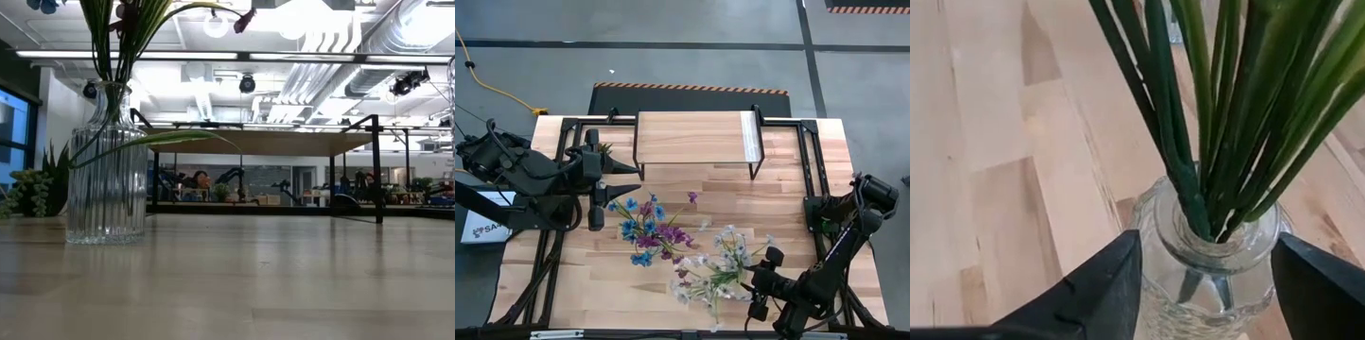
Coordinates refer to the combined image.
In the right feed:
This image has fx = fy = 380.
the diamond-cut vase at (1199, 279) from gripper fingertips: 1.1cm
